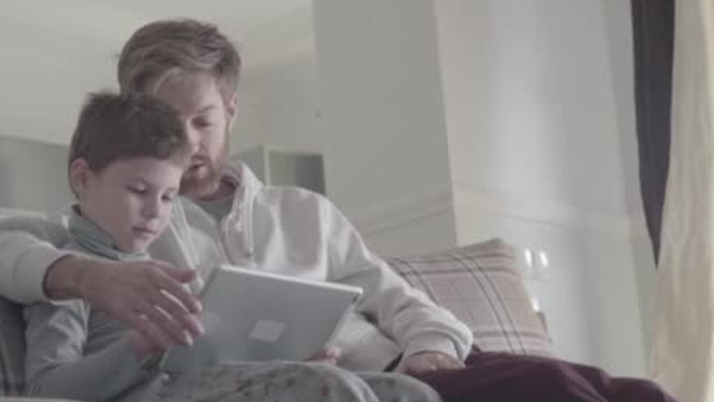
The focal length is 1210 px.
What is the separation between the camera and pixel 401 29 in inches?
131

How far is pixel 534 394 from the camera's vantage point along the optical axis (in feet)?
3.80

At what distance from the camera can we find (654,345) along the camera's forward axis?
3.07 metres

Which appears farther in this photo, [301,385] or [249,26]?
[249,26]

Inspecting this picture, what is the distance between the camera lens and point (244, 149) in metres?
6.12

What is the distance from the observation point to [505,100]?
3340 mm

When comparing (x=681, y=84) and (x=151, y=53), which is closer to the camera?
(x=151, y=53)

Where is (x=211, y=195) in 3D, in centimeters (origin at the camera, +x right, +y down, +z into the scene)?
(-21, -1, 175)

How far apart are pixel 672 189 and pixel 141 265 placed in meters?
2.19

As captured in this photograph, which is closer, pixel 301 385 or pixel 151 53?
pixel 301 385

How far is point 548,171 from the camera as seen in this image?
338 cm

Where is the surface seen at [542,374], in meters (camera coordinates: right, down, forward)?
(0.18, 0.17, 1.17)

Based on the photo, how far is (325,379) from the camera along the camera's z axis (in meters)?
1.09

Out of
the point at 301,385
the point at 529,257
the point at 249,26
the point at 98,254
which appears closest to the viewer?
the point at 301,385

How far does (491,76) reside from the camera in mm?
3329

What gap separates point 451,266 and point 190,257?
1.82 feet

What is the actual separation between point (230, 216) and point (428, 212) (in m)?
1.54

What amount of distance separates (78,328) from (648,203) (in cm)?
221

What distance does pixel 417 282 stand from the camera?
6.28ft

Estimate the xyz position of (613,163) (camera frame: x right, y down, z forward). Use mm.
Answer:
(738, -107, 3518)

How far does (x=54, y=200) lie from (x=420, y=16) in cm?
285

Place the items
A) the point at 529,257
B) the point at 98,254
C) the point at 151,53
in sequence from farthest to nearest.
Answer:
the point at 529,257
the point at 151,53
the point at 98,254

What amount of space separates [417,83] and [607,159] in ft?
2.10
